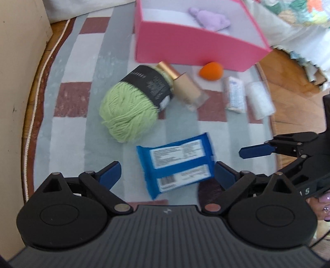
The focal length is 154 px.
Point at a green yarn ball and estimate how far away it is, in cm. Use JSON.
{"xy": [128, 109], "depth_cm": 18.4}
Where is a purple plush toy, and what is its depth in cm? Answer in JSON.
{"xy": [209, 18], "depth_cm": 32.2}
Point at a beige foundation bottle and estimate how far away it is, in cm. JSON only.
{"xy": [185, 86], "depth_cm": 25.7}
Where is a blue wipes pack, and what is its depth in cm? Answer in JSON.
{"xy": [175, 162], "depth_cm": 23.5}
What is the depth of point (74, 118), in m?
0.227
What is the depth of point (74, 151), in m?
0.215
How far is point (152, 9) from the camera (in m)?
0.325
